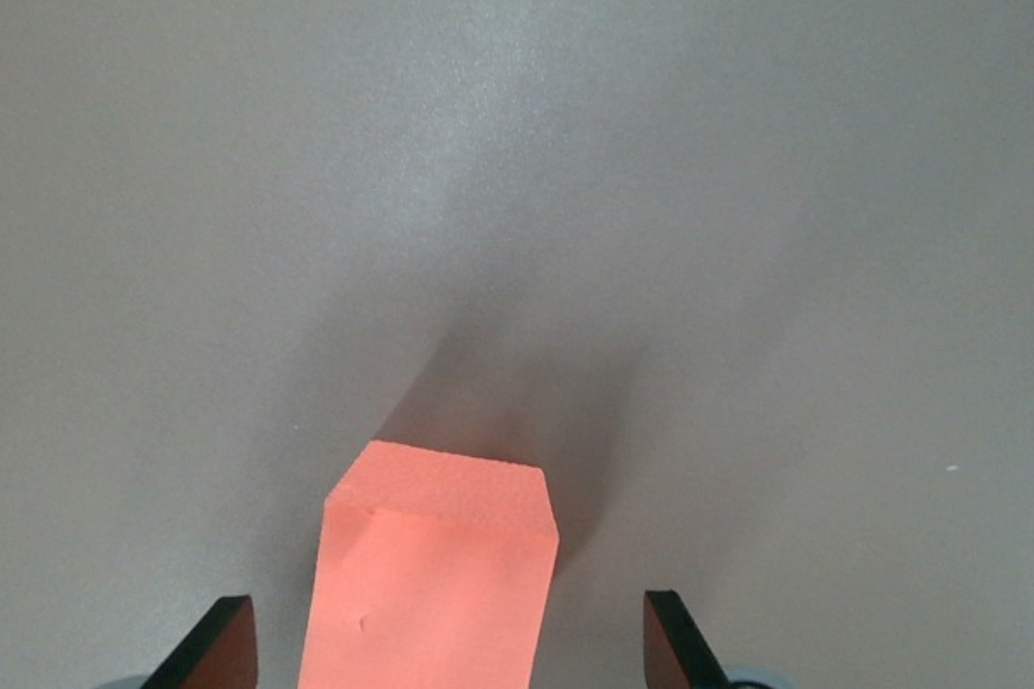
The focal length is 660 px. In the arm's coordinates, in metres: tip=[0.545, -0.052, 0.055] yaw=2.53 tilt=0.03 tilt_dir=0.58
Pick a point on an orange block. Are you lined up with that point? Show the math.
Orange block: at (432, 597)
Spot straight below the gripper: (451, 593)
Error right in the image ≈ -0.004 m
Error up in the image ≈ -0.001 m
Image right, in the arm's axes = (cos(yaw), sin(yaw)) = (cos(2.53), sin(2.53)) = (-0.819, 0.574)
Image up, in the arm's axes = (-sin(yaw), cos(yaw)) = (-0.574, -0.819)
Move = error right × image right + error up × image up = -0.004 × (-0.819, 0.574) + (-0.001) × (-0.574, -0.819) = (0.004, -0.001) m
New position = tip + move = (0.545, -0.052) + (0.004, -0.001) = (0.549, -0.053) m
Length of the move = √(0.004² + (-0.001)²) = 0.004 m
Lined up (within 0.02 m)? 0.004 < 0.02, so yes
